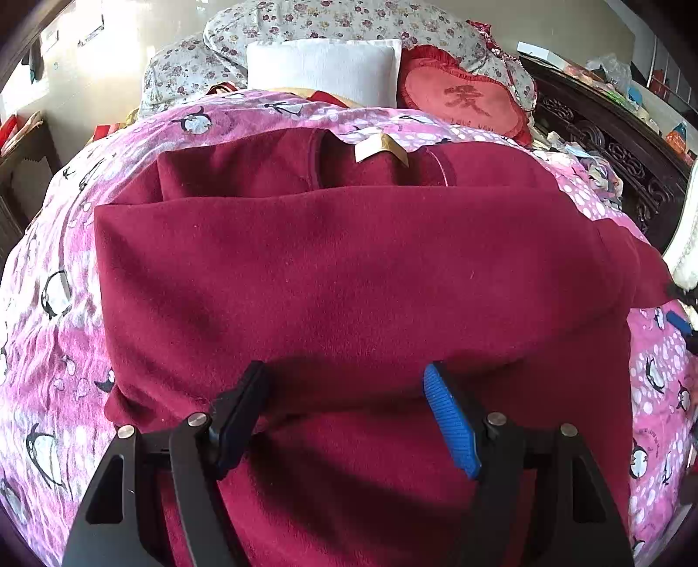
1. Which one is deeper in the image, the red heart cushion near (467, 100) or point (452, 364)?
The red heart cushion near (467, 100) lies farther out.
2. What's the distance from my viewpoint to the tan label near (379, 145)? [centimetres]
That's 16.9 centimetres.
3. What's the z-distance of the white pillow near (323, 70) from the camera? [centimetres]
It's roughly 46.6 centimetres from the lens.
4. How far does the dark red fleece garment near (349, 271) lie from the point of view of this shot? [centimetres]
13.3 centimetres or so.
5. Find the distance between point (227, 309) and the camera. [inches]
The depth is 4.9 inches.
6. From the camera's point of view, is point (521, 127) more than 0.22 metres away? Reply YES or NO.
YES
